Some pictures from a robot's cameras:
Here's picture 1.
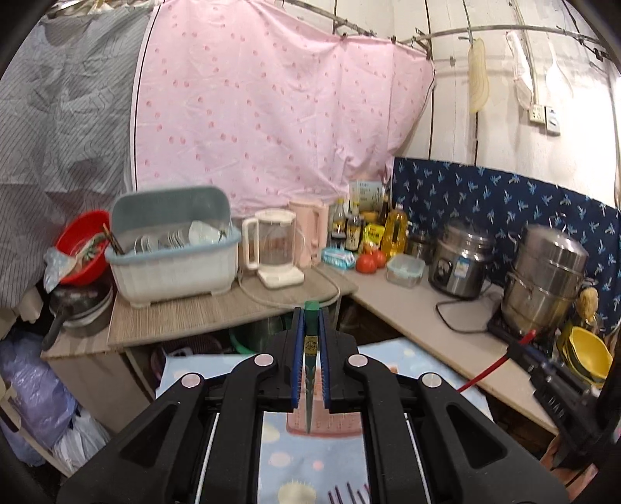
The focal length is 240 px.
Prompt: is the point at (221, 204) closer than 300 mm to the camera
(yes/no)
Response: no

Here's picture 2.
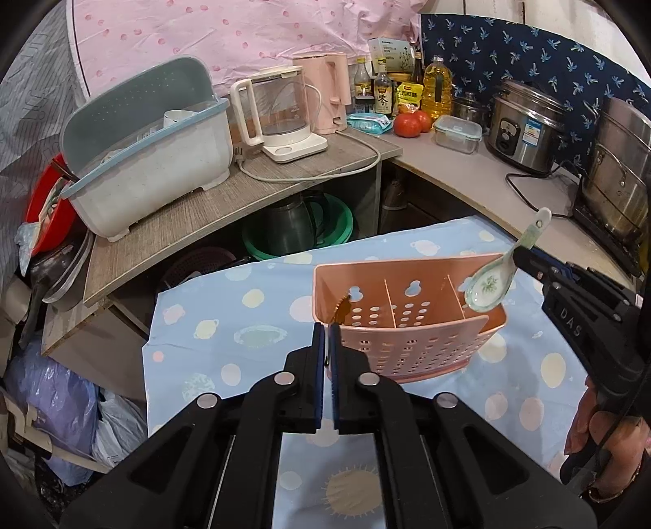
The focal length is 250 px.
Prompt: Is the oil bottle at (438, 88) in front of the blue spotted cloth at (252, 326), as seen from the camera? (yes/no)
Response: no

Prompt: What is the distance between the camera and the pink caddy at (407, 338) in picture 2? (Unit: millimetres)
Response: 178

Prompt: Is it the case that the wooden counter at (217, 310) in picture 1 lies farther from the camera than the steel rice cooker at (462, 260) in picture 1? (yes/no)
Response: no

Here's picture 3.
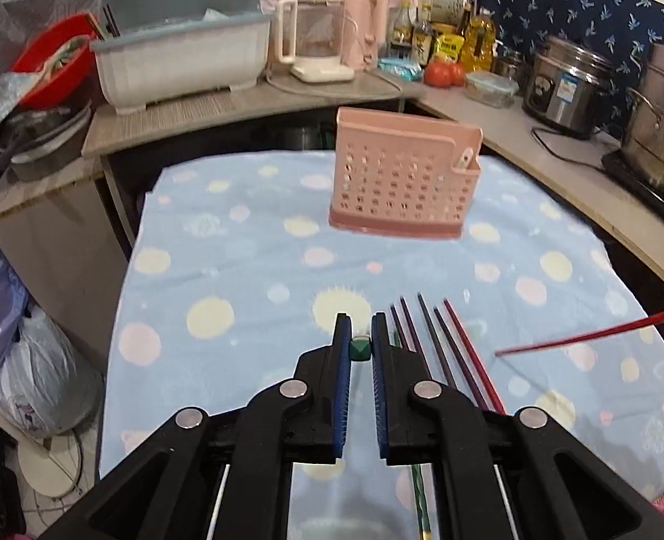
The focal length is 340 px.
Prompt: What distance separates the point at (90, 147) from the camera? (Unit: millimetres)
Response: 490

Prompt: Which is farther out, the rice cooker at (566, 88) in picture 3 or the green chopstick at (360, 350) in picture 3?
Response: rice cooker

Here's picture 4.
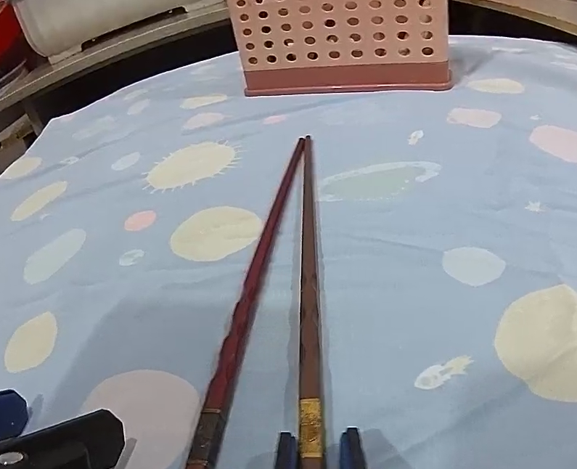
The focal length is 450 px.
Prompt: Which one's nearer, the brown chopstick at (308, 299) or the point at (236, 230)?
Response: brown chopstick at (308, 299)

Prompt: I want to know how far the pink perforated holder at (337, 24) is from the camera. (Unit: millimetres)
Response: 343

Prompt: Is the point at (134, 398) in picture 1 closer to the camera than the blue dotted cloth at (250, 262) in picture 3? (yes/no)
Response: no

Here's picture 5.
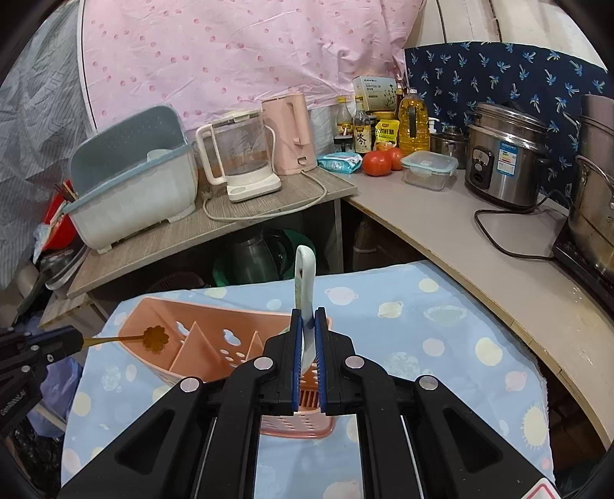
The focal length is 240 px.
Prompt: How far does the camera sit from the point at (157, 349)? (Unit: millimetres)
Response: 194

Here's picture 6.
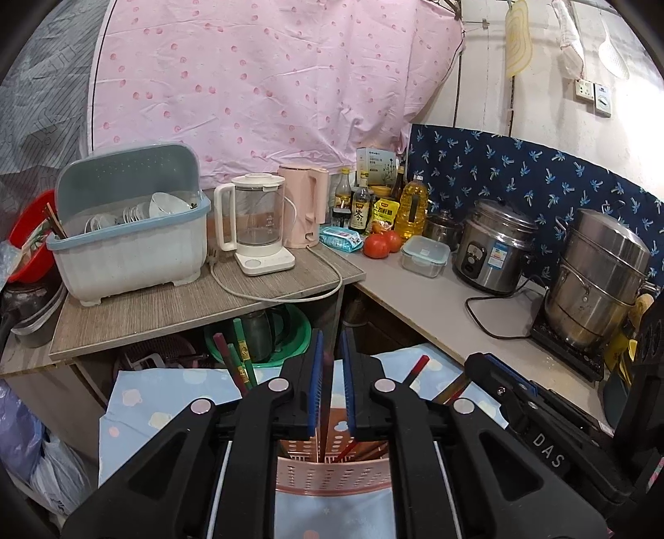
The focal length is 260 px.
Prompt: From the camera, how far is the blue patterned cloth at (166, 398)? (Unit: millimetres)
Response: 327

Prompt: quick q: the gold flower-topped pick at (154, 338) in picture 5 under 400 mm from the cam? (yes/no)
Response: yes

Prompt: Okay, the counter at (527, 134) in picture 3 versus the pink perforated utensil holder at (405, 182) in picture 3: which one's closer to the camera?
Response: pink perforated utensil holder

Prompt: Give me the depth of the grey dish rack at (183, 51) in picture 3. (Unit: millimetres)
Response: 538

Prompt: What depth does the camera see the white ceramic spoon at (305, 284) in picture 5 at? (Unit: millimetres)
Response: 109

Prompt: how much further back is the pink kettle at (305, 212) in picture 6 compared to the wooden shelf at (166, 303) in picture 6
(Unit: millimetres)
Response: 260

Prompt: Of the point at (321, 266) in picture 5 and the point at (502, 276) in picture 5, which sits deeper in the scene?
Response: point at (321, 266) in picture 5

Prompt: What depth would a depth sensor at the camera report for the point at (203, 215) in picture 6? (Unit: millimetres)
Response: 489

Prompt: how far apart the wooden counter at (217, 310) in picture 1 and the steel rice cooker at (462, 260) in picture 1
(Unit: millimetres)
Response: 834

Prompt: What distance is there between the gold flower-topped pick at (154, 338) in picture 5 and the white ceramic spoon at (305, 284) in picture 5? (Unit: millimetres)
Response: 190

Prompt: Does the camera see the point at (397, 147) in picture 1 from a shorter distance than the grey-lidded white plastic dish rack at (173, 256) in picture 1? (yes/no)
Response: no

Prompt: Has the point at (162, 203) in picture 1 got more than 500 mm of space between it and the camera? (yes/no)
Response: yes

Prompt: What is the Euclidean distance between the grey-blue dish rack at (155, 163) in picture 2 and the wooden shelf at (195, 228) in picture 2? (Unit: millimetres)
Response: 160

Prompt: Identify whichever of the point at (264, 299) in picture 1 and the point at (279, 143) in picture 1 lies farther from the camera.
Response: point at (279, 143) in picture 1

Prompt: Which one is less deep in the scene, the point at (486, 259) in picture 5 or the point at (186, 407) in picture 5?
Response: point at (186, 407) in picture 5

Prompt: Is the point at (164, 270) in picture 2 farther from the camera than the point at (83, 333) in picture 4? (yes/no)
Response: yes

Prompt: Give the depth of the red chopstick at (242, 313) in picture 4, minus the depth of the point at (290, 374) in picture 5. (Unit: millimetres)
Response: 97

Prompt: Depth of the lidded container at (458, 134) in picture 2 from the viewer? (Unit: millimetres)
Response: 568

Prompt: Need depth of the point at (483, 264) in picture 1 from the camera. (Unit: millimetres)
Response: 719

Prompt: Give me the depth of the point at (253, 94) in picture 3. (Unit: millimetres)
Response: 666

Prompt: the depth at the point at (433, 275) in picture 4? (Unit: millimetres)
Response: 169

